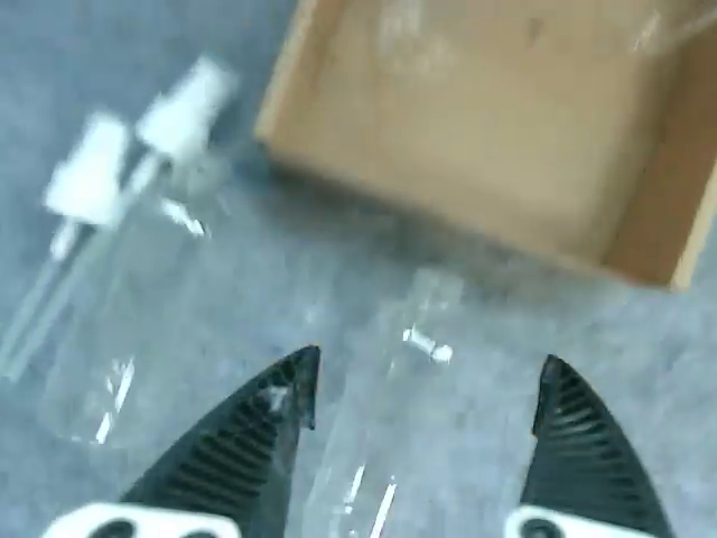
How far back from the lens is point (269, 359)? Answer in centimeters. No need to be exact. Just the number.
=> 21
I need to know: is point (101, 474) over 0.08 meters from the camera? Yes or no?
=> Yes
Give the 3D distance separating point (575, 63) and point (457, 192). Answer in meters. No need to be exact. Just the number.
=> 0.07
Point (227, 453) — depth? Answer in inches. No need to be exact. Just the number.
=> 4
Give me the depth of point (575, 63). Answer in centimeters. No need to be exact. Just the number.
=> 21
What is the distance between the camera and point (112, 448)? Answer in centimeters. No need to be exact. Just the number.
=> 20
